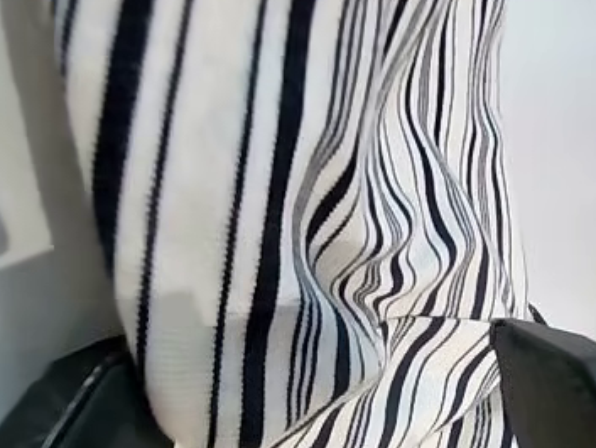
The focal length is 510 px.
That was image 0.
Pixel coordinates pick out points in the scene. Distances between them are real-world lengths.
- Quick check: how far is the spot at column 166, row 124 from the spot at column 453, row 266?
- Approximately 111 millimeters.
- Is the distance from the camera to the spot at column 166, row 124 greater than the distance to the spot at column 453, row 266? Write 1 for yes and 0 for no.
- 0
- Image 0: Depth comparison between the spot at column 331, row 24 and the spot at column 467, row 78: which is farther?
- It would be the spot at column 467, row 78.
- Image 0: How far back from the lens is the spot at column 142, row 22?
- Approximately 71 millimeters.
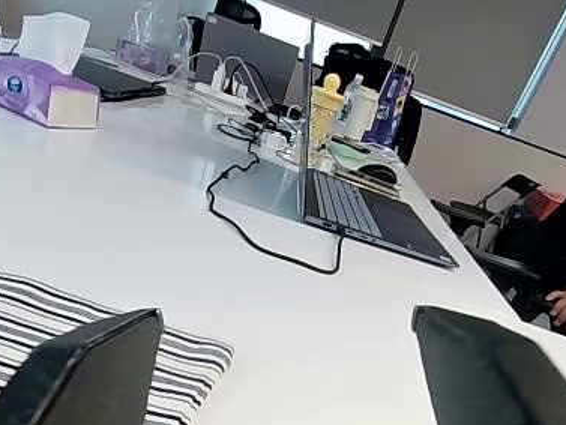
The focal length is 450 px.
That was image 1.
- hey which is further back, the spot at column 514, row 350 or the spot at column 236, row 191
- The farther one is the spot at column 236, row 191.
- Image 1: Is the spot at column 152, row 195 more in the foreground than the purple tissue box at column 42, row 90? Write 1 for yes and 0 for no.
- 1
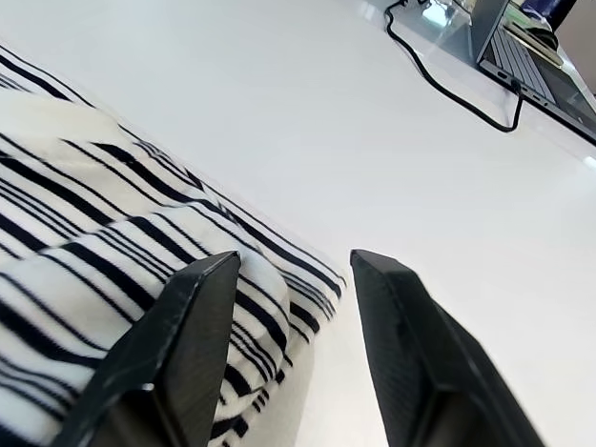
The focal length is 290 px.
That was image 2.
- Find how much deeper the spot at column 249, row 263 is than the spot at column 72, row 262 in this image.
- I'd say 27 millimeters.
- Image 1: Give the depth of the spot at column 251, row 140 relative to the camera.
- Estimated at 1045 millimeters.
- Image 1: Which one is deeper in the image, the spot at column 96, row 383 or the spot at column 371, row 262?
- The spot at column 371, row 262 is farther.
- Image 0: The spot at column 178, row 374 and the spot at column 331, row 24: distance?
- The distance is about 58 millimeters.
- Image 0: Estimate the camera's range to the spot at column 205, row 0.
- 73 millimeters or so.
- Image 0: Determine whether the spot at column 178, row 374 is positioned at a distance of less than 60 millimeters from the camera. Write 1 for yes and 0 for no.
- 0
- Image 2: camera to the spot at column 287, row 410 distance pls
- Close to 101 millimeters.
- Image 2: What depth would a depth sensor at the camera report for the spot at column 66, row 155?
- The spot at column 66, row 155 sits about 117 millimeters away.
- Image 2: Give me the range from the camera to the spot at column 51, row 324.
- 74 millimeters.
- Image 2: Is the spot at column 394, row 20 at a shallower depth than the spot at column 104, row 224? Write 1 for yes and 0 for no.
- 0
